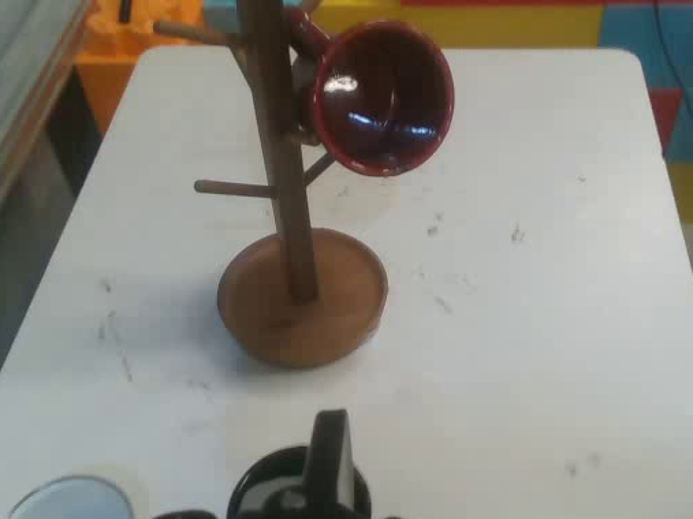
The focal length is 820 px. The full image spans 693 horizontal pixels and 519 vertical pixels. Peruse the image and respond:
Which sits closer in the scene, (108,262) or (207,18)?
(108,262)

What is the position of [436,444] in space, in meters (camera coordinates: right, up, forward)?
(0.069, -0.143, 0.631)

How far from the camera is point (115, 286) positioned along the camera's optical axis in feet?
2.498

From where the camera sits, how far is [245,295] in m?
0.718

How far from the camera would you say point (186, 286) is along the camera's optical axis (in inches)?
29.81

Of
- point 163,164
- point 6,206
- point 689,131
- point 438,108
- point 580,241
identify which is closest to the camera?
point 438,108

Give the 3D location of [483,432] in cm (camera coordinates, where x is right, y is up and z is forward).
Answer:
(10.6, -13.5, 63.5)

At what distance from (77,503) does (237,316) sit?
19.4 centimetres

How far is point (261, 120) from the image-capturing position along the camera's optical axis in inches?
22.71

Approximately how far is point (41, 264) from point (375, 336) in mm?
768

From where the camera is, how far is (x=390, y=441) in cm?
63.5

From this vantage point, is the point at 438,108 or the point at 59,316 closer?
the point at 438,108

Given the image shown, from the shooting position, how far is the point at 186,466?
2.069 ft

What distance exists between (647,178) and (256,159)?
398 mm

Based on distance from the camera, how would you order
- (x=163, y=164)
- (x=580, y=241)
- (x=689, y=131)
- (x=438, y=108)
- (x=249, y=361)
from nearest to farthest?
(x=438, y=108) < (x=249, y=361) < (x=580, y=241) < (x=163, y=164) < (x=689, y=131)

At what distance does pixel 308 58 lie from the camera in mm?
549

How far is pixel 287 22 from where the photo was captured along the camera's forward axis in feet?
1.744

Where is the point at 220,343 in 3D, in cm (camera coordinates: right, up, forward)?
(-10.7, -7.2, 70.9)

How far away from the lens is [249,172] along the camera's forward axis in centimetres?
85.9

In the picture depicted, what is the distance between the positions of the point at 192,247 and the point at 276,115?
26.0 cm

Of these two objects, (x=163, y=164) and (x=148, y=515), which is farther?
(x=163, y=164)

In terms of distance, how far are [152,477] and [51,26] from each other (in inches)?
29.45

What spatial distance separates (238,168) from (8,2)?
20.71 inches
